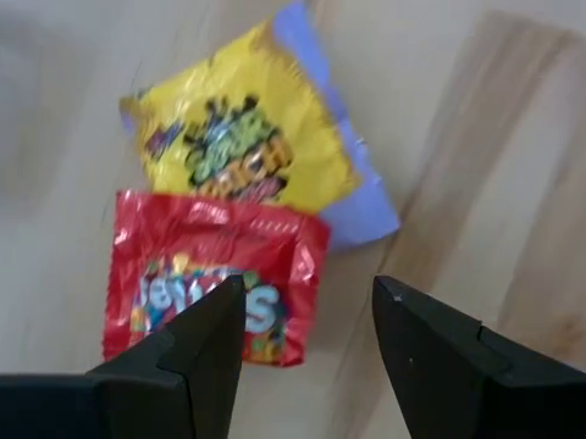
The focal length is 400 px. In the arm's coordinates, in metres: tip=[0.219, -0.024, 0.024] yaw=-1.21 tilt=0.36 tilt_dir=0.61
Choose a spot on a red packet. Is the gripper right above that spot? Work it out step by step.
Red packet: at (187, 287)
Spot straight below the gripper: (311, 283)
Offset right in the image ≈ -0.040 m
Offset up in the image ≈ -0.002 m
Image right, in the arm's axes = (cos(yaw), sin(yaw)) = (cos(-1.21), sin(-1.21)) = (0.353, -0.936)
Image up, in the arm's axes = (-sin(yaw), cos(yaw)) = (0.936, 0.353)
Move = offset right · image right + offset up · image up = -0.040 · (0.353, -0.936) + (-0.002) · (0.936, 0.353) = (-0.016, 0.037) m
Goal = tip + move = (0.219, -0.024) + (-0.016, 0.037) = (0.203, 0.013) m
Distance to move = √((-0.016)² + 0.037²) = 0.040 m
Lined up (within 0.02 m)? 0.040 ≥ 0.02, so no
